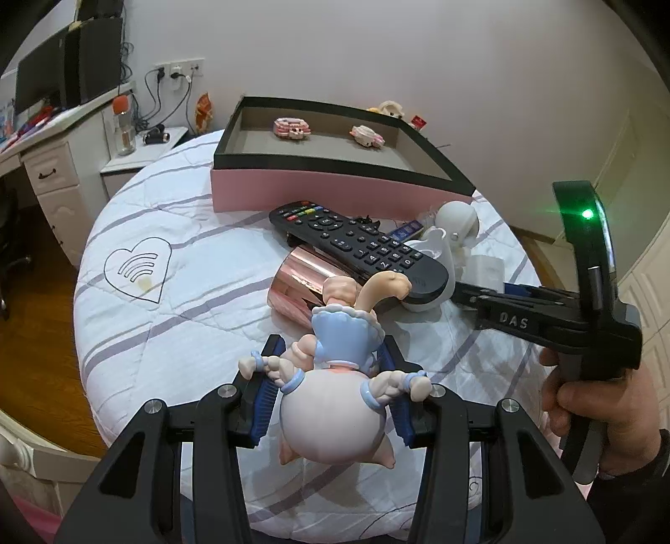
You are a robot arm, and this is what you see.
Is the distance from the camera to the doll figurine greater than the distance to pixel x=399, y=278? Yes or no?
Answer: no
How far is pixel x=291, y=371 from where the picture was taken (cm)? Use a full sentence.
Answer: The z-distance from the camera to pixel x=291, y=371 is 8.9 cm.
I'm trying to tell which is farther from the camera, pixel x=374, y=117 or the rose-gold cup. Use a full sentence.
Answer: Of pixel x=374, y=117 and the rose-gold cup, the one farther from the camera is pixel x=374, y=117.
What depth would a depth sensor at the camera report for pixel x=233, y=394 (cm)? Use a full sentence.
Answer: Pixel x=233, y=394 lies at roughly 7.2 cm from the camera.
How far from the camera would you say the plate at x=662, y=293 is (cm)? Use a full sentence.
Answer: I don't see any plate in this image.
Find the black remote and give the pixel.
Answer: x=360, y=247
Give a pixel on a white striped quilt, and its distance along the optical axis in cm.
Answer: x=176, y=301, 15.4 cm
